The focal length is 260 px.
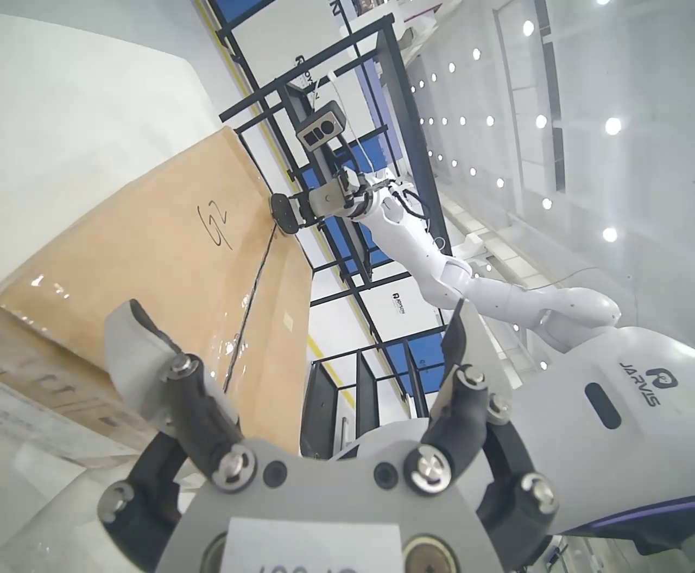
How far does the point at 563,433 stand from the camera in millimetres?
351

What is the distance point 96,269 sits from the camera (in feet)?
0.435

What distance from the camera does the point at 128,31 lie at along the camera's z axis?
124.1 cm

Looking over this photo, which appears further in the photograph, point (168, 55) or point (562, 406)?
point (168, 55)

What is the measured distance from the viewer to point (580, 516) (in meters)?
0.293

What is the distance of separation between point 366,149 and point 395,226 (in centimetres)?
269.6

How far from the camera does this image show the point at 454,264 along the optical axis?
0.634 m

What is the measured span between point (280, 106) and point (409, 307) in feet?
10.945

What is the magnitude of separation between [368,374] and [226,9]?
3.408m

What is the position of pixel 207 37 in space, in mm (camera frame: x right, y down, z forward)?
(-1081, -2194, 2082)

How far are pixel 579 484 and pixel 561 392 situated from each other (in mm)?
129

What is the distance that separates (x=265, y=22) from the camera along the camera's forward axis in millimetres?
2190

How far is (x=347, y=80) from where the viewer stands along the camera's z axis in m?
2.482

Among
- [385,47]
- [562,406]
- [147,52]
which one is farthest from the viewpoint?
[385,47]

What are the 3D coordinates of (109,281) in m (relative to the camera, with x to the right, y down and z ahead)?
(-0.120, -0.005, 0.135)

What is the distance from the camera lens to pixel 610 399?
1.064 ft

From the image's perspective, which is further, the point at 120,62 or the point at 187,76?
the point at 187,76

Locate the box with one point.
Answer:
[163,244]
